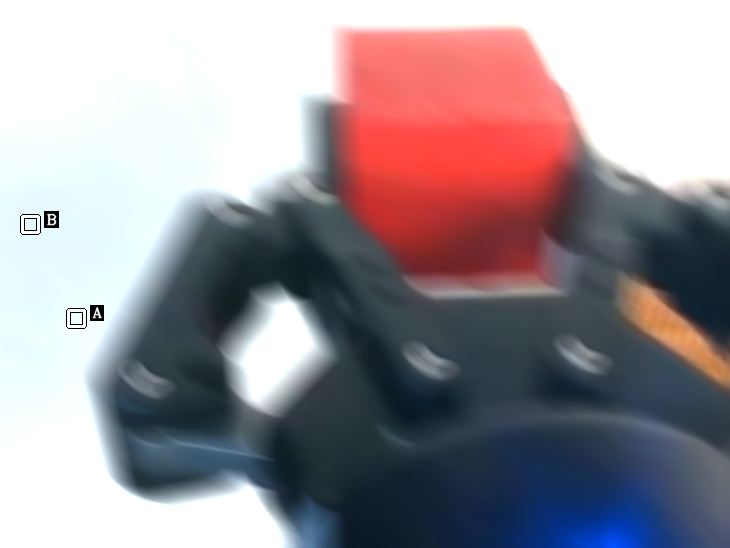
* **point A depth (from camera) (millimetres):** 474
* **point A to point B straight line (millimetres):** 56
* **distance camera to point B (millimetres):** 440
